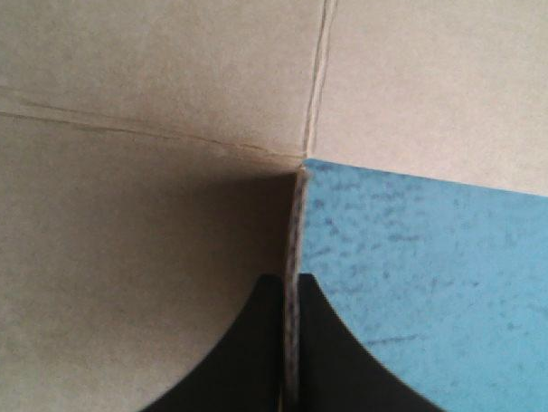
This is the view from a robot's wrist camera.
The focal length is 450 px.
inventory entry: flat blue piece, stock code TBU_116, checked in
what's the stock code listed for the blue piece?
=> the stock code listed is TBU_116.
Estimate how far from the lens point (481, 213) is. Answer in mm. Roughly is fine. Leave out the unit.
=> 204
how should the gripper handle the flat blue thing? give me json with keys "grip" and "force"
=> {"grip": "pinch it by the exposed edge", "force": "gentle"}
distance point (130, 138) and the box near (146, 174)
Answer in mm. Roughly is fine. Leave out the unit.
=> 13
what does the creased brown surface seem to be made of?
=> it looks like it's made of cardboard.
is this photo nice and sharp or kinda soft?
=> it's kinda soft, with fine details looking a bit blurry.
Are the camera and the box near (146, 174) separated by more than 350 millimeters?
=> No.
